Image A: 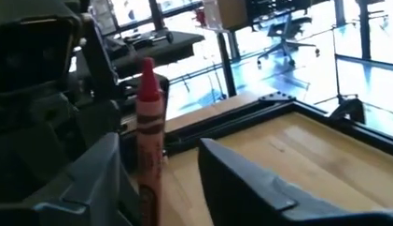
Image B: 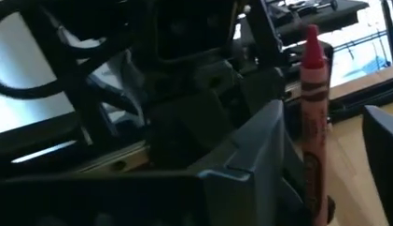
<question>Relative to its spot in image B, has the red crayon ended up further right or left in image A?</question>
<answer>left</answer>
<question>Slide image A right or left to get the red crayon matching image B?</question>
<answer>right</answer>
